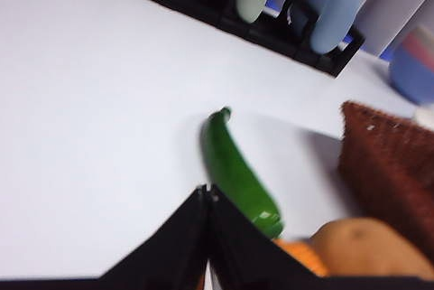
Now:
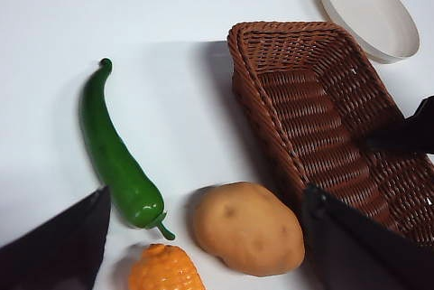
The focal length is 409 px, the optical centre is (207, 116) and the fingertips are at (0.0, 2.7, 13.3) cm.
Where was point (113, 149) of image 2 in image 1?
[235, 160]
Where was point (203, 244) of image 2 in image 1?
[327, 264]
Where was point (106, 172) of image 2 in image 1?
[226, 178]
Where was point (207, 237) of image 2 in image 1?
[331, 259]
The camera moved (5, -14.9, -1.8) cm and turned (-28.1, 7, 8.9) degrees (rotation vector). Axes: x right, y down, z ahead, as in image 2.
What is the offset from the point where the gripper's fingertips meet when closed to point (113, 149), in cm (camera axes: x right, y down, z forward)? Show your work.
Match in image 1: (235, 160)
Lens distortion: small
Corrected for the turn = (235, 160) rotated by (28.1, -7, -8.9) degrees = (175, -49)
Disparity in y = -49 - 149 = -198 px
Pixels from centre = -49 - 116 = -165 px
Depth = (focal length · move down - pixels from centre · move ahead) / disparity = (409 · (-14.9) - (-165) · (-1.8)) / (-198) = (-6094.1 - 297) / (-198) = -6391.1 / (-198) = 32.3 cm
Right of the camera = (x - centre x) · depth / focal length = (113 - 207) · 32.3 / 409 = -7.4 cm
Down from the camera = (y - centre y) · depth / focal length = (149 - 116) · 32.3 / 409 = 2.6 cm
Offset = (right, down, depth) - fingertips = (-7.4, 2.6, 32.3) - (0.0, 2.7, 13.3) = (-7.4, -0.1, 19.0) cm
Would closing now pinch that exact spot? no
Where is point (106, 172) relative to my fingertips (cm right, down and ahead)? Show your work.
Match in image 1: (226, 178)
Lens distortion: small
Corrected for the turn = (226, 178) rotated by (28.1, -7, -8.9) degrees = (168, -28)
Disparity in y = -28 - 172 = -200 px
Pixels from centre = -28 - 116 = -144 px
Depth = (focal length · move down - pixels from centre · move ahead) / disparity = (409 · (-14.9) - (-144) · (-1.8)) / (-200) = (-6094.1 - 259.2) / (-200) = -6353.3 / (-200) = 31.8 cm
Right of the camera = (x - centre x) · depth / focal length = (106 - 207) · 31.8 / 409 = -7.9 cm
Down from the camera = (y - centre y) · depth / focal length = (172 - 116) · 31.8 / 409 = 4.4 cm
Offset = (right, down, depth) - fingertips = (-7.9, 4.4, 31.8) - (0.0, 2.7, 13.3) = (-7.9, 1.7, 18.5) cm
Would closing now pinch that exact spot? no
